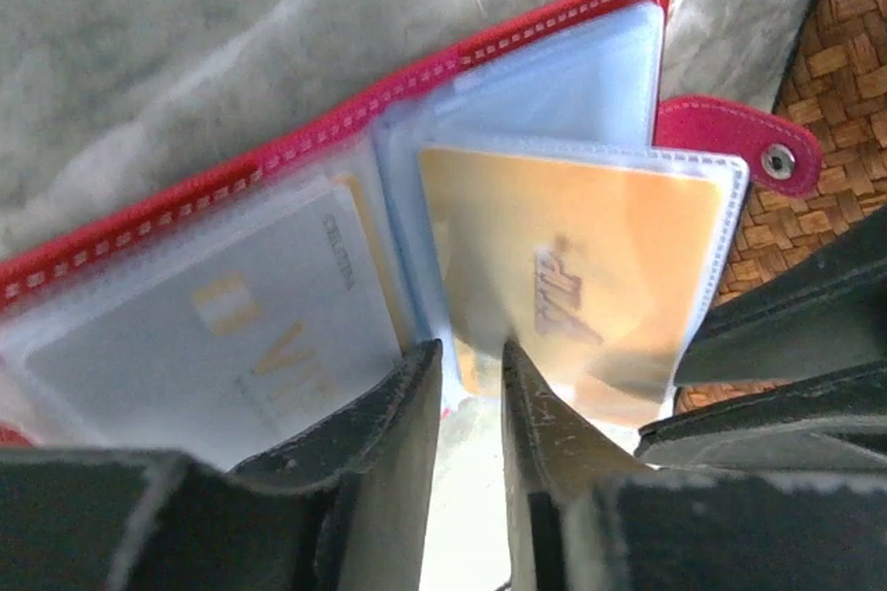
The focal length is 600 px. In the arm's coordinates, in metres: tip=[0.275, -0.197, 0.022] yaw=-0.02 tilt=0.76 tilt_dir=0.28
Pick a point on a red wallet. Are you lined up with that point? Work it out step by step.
Red wallet: pixel (703, 124)
Going straight down, the gripper lands at: (470, 354)
Gap right in the image ≈ 0.083 m
Gap up in the image ≈ 0.038 m
Image right, in the arm's axes = (cos(yaw), sin(yaw)) = (cos(-0.02), sin(-0.02)) = (1.000, -0.020)
Image up, in the arm's axes = (-sin(yaw), cos(yaw)) = (0.020, 1.000)
Move = gap right * image right + gap up * image up = 0.083 * (1.000, -0.020) + 0.038 * (0.020, 1.000) = (0.084, 0.036) m
New position = tip + move = (0.275, -0.197) + (0.084, 0.036) = (0.359, -0.161) m
Distance to move = sqrt(0.084^2 + 0.036^2) = 0.091 m
Lined up (within 0.02 m)? 0.091 >= 0.02, so no
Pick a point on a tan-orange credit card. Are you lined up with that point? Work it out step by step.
Tan-orange credit card: pixel (576, 242)
Going straight down, the gripper lands at: (470, 354)
Gap right in the image ≈ 0.008 m
Gap up in the image ≈ 0.042 m
Image right, in the arm's axes = (cos(yaw), sin(yaw)) = (cos(-0.02), sin(-0.02)) = (1.000, -0.020)
Image up, in the arm's axes = (-sin(yaw), cos(yaw)) = (0.020, 1.000)
Move = gap right * image right + gap up * image up = 0.008 * (1.000, -0.020) + 0.042 * (0.020, 1.000) = (0.009, 0.042) m
New position = tip + move = (0.275, -0.197) + (0.009, 0.042) = (0.284, -0.155) m
Distance to move = sqrt(0.009^2 + 0.042^2) = 0.043 m
Lined up (within 0.02 m)? 0.043 >= 0.02, so no
